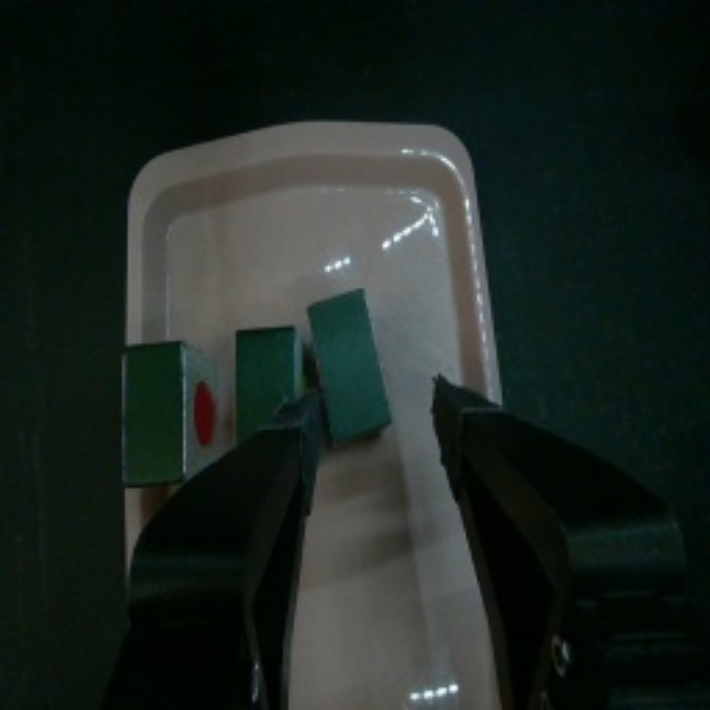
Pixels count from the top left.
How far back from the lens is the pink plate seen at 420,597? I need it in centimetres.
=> Roughly 16.4 cm.
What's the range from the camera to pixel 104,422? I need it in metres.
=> About 0.171 m from the camera.
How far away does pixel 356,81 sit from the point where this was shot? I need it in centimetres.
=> Maybe 19.3 cm.
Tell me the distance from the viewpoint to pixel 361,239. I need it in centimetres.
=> Looks like 18.3 cm.
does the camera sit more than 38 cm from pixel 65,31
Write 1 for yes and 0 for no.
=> 0
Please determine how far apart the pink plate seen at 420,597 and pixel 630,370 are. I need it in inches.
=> I get 4.2 in.
